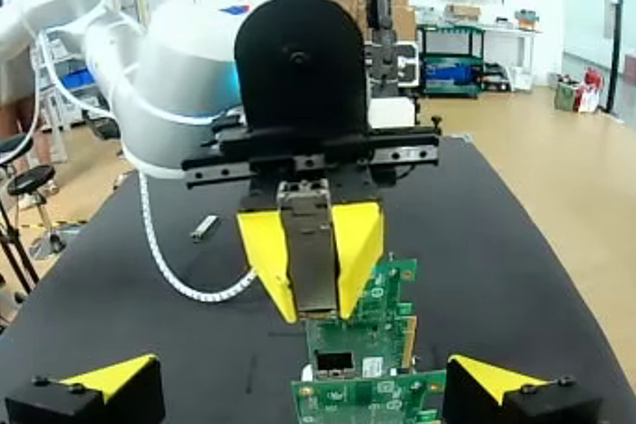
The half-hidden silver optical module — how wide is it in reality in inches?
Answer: roughly 0.6 in
